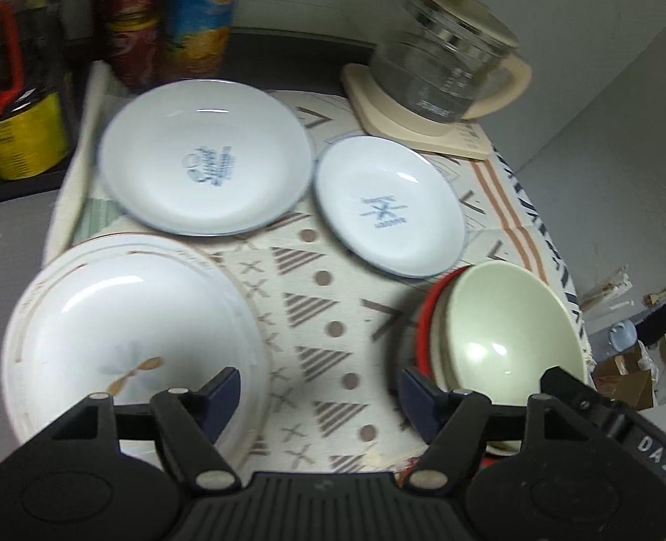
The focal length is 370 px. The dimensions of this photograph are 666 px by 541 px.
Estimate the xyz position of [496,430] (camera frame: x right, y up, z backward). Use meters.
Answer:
(0.046, -0.044, -0.088)

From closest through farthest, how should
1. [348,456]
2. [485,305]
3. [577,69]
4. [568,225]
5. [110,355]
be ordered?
[110,355], [348,456], [485,305], [577,69], [568,225]

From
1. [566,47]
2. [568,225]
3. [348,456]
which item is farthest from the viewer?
[568,225]

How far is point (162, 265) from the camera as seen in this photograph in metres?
0.26

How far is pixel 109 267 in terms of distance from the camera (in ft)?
0.79

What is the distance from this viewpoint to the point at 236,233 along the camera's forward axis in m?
0.31

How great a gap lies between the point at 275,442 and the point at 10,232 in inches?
11.93

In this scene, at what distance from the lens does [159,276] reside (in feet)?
0.84

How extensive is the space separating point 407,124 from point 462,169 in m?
0.11

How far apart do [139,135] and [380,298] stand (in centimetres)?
28.0

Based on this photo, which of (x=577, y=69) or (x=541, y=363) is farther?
(x=577, y=69)

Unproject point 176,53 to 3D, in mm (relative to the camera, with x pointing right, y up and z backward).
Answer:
(-166, 238, -319)

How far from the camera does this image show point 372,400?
0.961 ft

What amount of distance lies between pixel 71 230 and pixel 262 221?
0.543ft

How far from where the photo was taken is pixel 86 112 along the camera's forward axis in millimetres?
249

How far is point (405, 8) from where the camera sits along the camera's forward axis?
33.9cm

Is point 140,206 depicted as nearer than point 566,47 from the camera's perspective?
Yes

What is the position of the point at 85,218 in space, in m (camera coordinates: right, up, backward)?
(-0.217, 0.049, -0.265)

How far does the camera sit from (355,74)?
45.7 cm

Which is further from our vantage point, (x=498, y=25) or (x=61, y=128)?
(x=498, y=25)

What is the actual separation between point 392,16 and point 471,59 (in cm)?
19.4

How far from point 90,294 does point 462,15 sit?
0.43 metres

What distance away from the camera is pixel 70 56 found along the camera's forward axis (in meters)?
0.26
